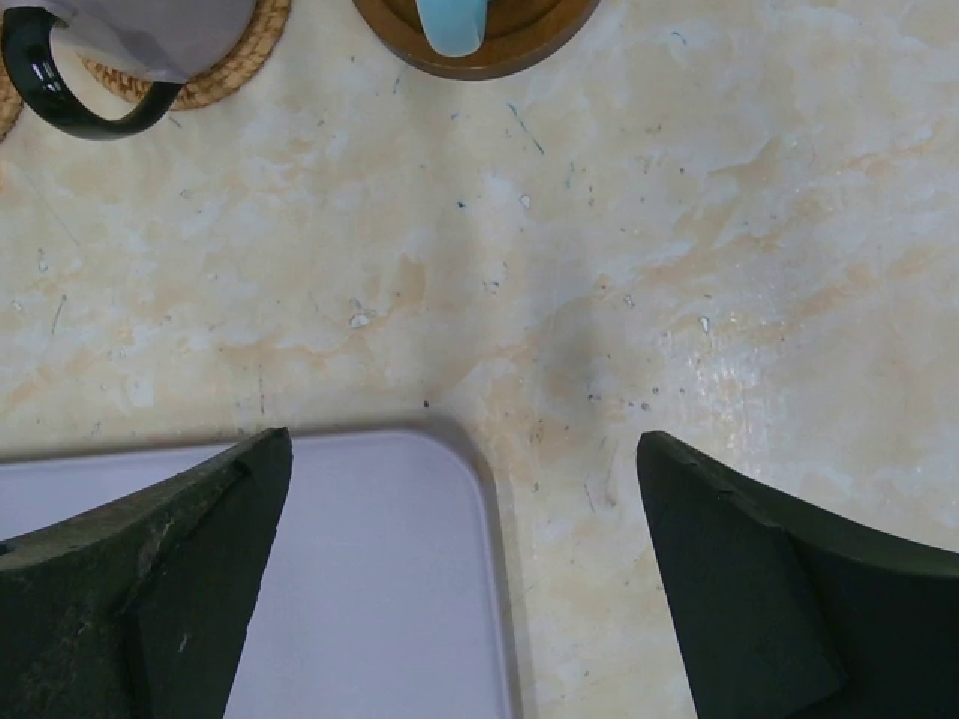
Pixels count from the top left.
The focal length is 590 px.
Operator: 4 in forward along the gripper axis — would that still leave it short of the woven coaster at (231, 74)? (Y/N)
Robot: Y
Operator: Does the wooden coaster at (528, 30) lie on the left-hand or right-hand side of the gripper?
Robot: In this image, the wooden coaster at (528, 30) sits on the gripper's right.
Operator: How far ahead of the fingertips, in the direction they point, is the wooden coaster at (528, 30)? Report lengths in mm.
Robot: The remaining forward travel before the fingers are even with the wooden coaster at (528, 30) is 155 mm.
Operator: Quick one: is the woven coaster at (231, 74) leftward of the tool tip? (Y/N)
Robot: Y
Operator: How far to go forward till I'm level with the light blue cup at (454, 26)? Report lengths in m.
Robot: The fingertips would draw even with the light blue cup at (454, 26) after a forward move of 0.077 m.
